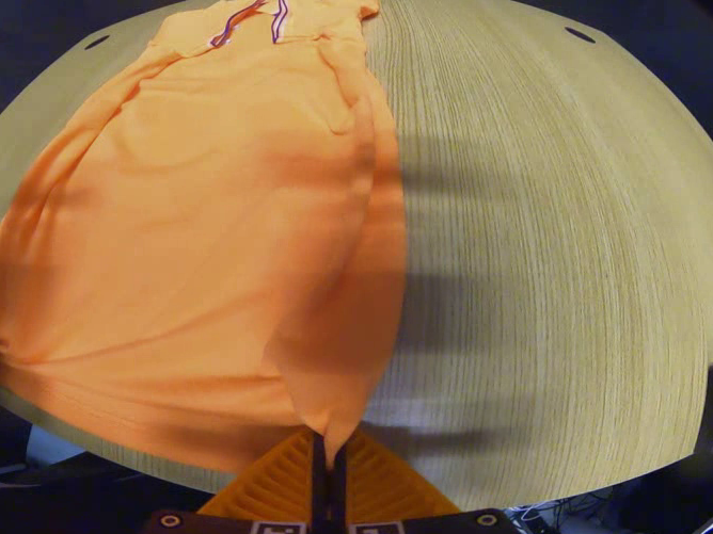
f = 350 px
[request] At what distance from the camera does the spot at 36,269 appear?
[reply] Around 5.9 inches
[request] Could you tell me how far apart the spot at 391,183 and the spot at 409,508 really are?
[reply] Around 6.3 inches
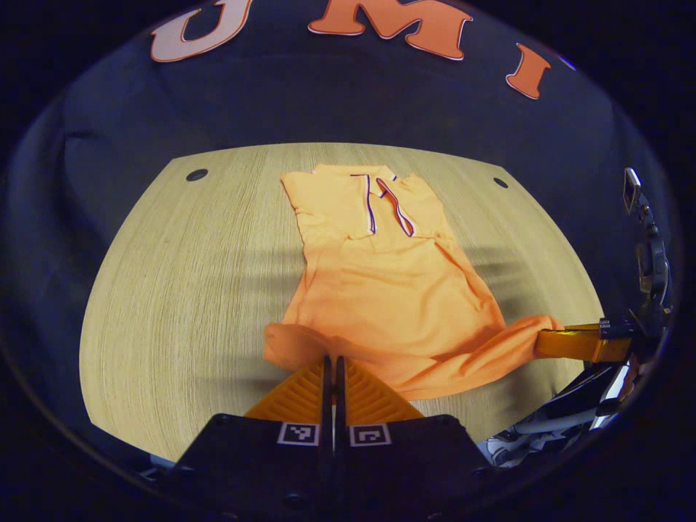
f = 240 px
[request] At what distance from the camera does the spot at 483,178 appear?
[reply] Around 22.9 inches
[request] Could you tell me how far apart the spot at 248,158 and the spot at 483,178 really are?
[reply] Around 26.4 inches
